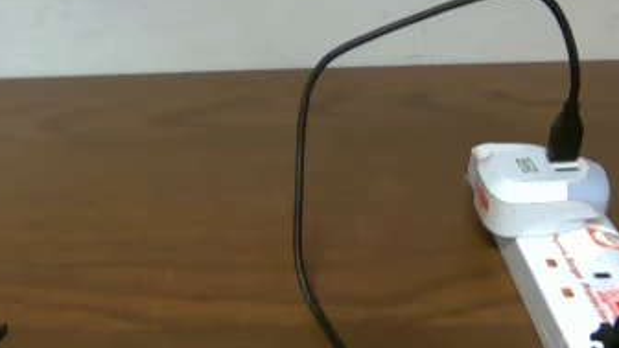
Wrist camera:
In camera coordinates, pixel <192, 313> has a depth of 13.0 inches.
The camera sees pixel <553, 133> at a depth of 13.5 inches.
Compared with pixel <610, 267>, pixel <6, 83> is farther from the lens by 11.9 inches.
